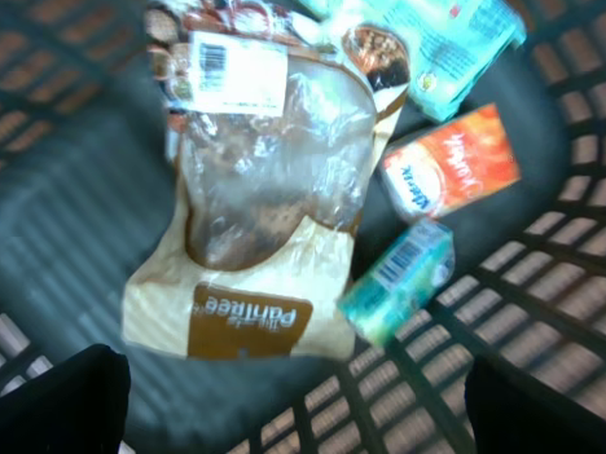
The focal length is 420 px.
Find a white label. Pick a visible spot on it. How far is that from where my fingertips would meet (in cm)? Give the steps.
Where the fingertips would meet: pixel (288, 371), depth ≈ 9.5 cm
White label: pixel (237, 74), depth ≈ 22.1 cm
Forward = object depth − fingertip depth = 22.1 − 9.5 = 12.6 cm
Right of the fingertips ≈ -2.8 cm
Down from the fingertips ≈ -11.2 cm
Total distance = √(forward² + right² + down²) = √(12.6² + (-2.8)² + (-11.2)²) = 17.1 cm
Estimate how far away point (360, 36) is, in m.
0.25
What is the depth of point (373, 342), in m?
0.26
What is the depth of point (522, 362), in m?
0.20
